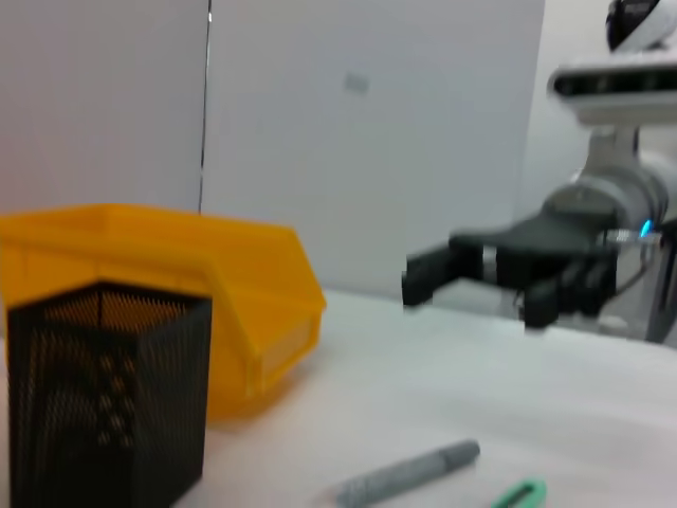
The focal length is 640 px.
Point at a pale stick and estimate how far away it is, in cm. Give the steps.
Pixel: (413, 474)
Edges: (402, 462), (412, 488)
Span in pixels = sqrt((412 - 402)**2 + (488 - 462)**2) = 28 px
Real span ~ 1.6 cm
Distance from the camera = focal length * real span / span in pixels = 640 * 1.6 / 28 = 36.6 cm
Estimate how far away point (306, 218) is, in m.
0.83
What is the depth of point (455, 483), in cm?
39.4
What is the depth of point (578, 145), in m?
2.35
